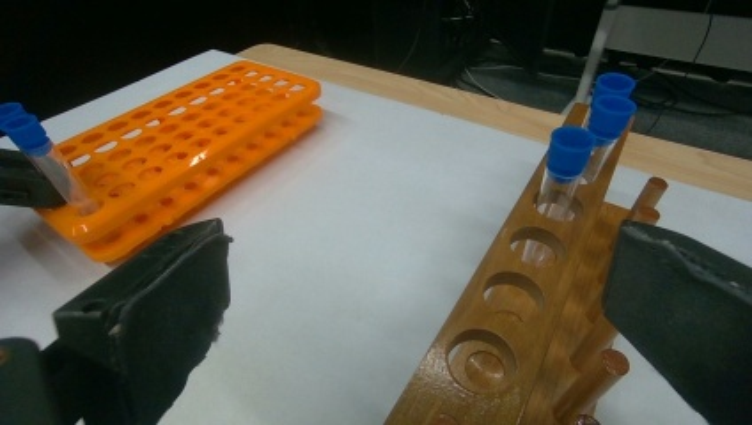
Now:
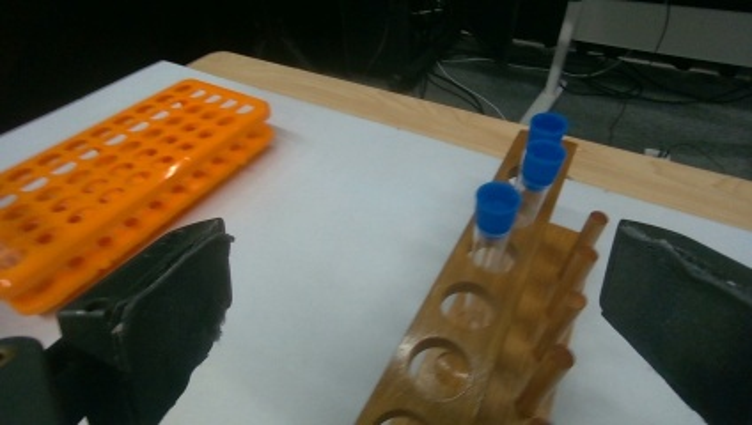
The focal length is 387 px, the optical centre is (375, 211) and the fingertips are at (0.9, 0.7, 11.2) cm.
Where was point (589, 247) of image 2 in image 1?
[650, 207]
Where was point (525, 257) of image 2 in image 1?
[585, 221]
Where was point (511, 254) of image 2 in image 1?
[574, 209]
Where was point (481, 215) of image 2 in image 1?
[554, 155]
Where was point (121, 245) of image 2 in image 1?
[181, 206]
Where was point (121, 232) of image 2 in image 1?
[181, 195]
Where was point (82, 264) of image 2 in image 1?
[147, 220]
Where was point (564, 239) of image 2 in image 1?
[614, 216]
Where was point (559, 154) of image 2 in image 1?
[628, 107]
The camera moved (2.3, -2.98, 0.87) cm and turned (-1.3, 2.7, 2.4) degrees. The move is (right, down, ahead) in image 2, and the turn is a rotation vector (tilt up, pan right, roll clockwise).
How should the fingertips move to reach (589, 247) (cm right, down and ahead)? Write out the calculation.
In image 1: (650, 207)
Lens distortion: small
Corrected for the turn = (650, 207) rotated by (1.3, -2.7, -2.4) degrees = (623, 188)
Disparity in y = 188 - 247 = -59 px
Pixels from centre = 188 - 211 = -23 px
Depth = (focal length × move down - pixels from centre × move ahead) / disparity = (387 × (-2.98) - (-23) × 0.87) / (-59) = (-1153.26 - (-20.01)) / (-59) = -1133.25 / (-59) = 19.2 cm
Right of the camera = (x - centre x) × depth / focal length = (589 - 375) × 19.2 / 387 = 10.6 cm
Down from the camera = (y - centre y) × depth / focal length = (247 - 211) × 19.2 / 387 = 1.8 cm
From the fingertips = (right, down, depth) - fingertips = (10.6, 1.8, 19.2) - (0.9, 0.7, 11.2) = (9.7, 1.1, 8.0) cm
Between the fingers? no
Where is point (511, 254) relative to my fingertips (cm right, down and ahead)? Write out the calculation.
In image 1: (574, 209)
Lens distortion: small
Corrected for the turn = (574, 209) rotated by (1.3, -2.7, -2.4) degrees = (551, 193)
Disparity in y = 193 - 254 = -61 px
Pixels from centre = 193 - 211 = -18 px
Depth = (focal length × move down - pixels from centre × move ahead) / disparity = (387 × (-2.98) - (-18) × 0.87) / (-61) = (-1153.26 - (-15.66)) / (-61) = -1137.6 / (-61) = 18.6 cm
Right of the camera = (x - centre x) × depth / focal length = (511 - 375) × 18.6 / 387 = 6.5 cm
Down from the camera = (y - centre y) × depth / focal length = (254 - 211) × 18.6 / 387 = 2.1 cm
From the fingertips = (right, down, depth) - fingertips = (6.5, 2.1, 18.6) - (0.9, 0.7, 11.2) = (5.6, 1.4, 7.4) cm
Between the fingers? no
